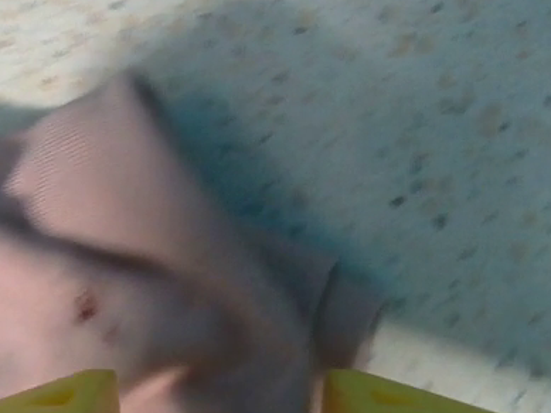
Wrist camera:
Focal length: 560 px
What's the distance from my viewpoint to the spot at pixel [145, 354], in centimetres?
10.4 centimetres

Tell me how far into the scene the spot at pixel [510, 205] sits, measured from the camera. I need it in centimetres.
10.5 centimetres

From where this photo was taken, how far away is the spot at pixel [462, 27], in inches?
4.1 inches

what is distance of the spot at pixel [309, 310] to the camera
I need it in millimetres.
109 millimetres

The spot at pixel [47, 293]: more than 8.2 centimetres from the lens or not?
Yes

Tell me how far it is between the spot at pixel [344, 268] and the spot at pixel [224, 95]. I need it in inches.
1.7 inches

